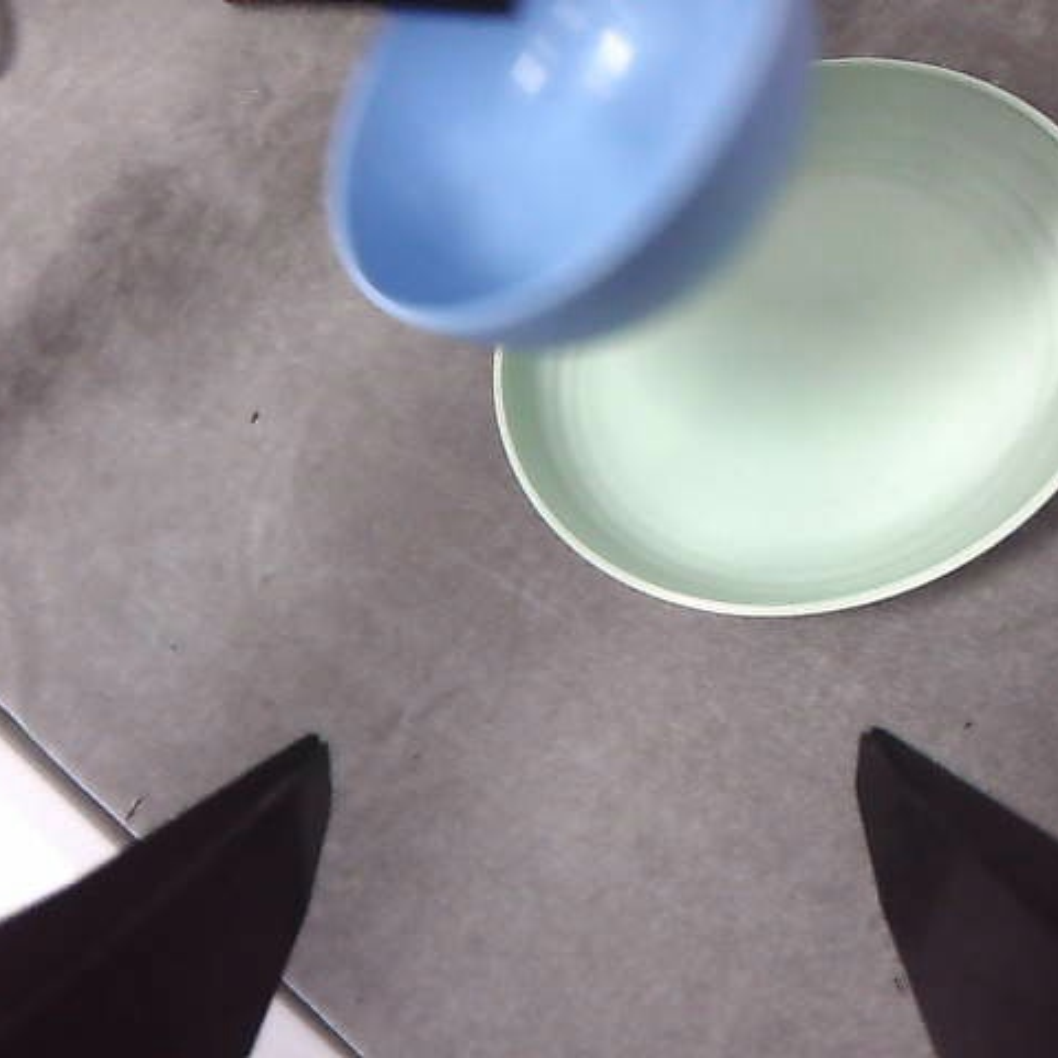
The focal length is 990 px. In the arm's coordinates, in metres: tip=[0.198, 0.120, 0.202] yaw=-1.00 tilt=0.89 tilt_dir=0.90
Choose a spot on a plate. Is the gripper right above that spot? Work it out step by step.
Plate: pixel (840, 375)
Where the gripper would land: (835, 905)
Gap right in the image ~ 0.020 m
Gap up in the image ~ 0.162 m
Image right, in the arm's axes = (cos(yaw), sin(yaw)) = (cos(-1.00), sin(-1.00)) = (0.540, -0.841)
Image up, in the arm's axes = (-sin(yaw), cos(yaw)) = (0.841, 0.540)
Move = gap right * image right + gap up * image up = 0.020 * (0.540, -0.841) + 0.162 * (0.841, 0.540) = (0.147, 0.071) m
Goal = tip + move = (0.198, 0.120) + (0.147, 0.071) = (0.345, 0.191) m
Distance to move = sqrt(0.147**2 + 0.071**2) = 0.163 m
Lined up (within 0.02 m)? 0.163 >= 0.02, so no
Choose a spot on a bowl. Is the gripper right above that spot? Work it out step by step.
Bowl: pixel (565, 166)
Where the gripper would land: (835, 905)
Gap right in the image ~ -0.049 m
Gap up in the image ~ 0.209 m
Image right, in the arm's axes = (cos(yaw), sin(yaw)) = (cos(-1.00), sin(-1.00)) = (0.540, -0.841)
Image up, in the arm's axes = (-sin(yaw), cos(yaw)) = (0.841, 0.540)
Move = gap right * image right + gap up * image up = -0.049 * (0.540, -0.841) + 0.209 * (0.841, 0.540) = (0.149, 0.154) m
Goal = tip + move = (0.198, 0.120) + (0.149, 0.154) = (0.347, 0.274) m
Distance to move = sqrt(0.149**2 + 0.154**2) = 0.214 m
Lined up (within 0.02 m)? 0.214 >= 0.02, so no
